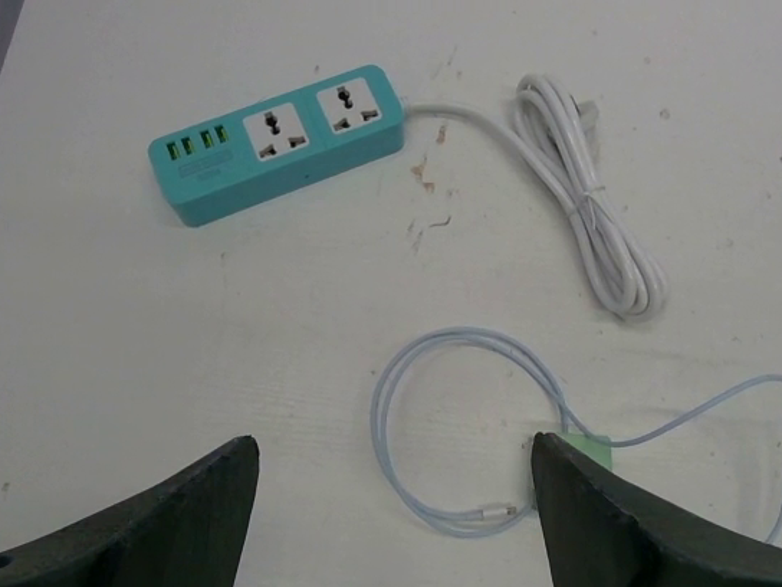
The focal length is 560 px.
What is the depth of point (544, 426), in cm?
34.4
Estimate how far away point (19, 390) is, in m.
0.334
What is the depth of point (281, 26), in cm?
40.5
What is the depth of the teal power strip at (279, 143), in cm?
34.9
